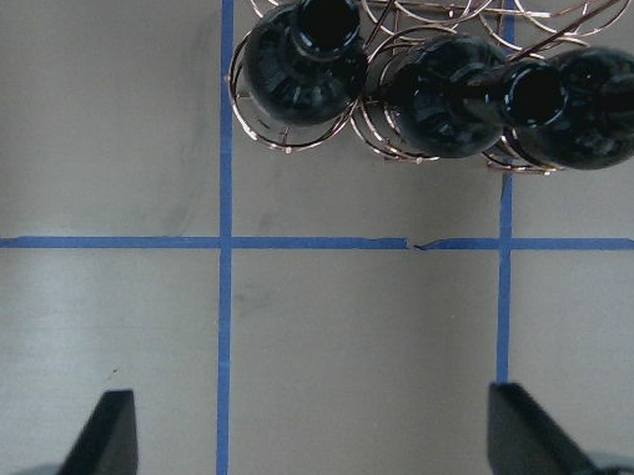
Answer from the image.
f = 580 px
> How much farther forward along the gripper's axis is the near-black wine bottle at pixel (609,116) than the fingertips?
0.145 meters
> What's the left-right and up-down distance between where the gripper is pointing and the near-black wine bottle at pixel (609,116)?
0.166 meters to the right; 0.081 meters up
